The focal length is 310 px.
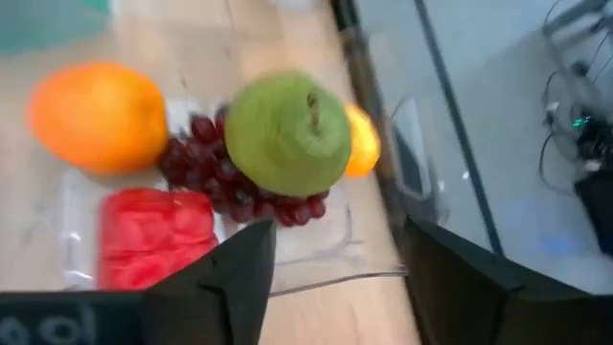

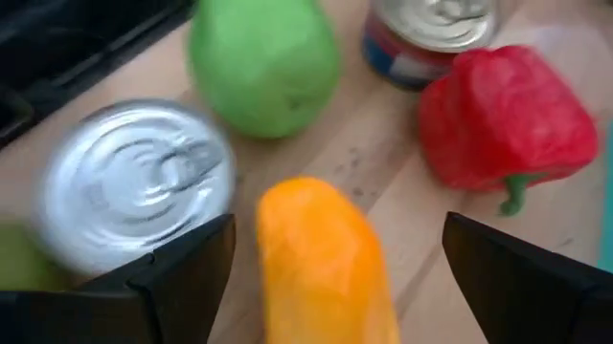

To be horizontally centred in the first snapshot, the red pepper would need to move right.
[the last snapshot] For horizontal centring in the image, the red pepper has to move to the left.
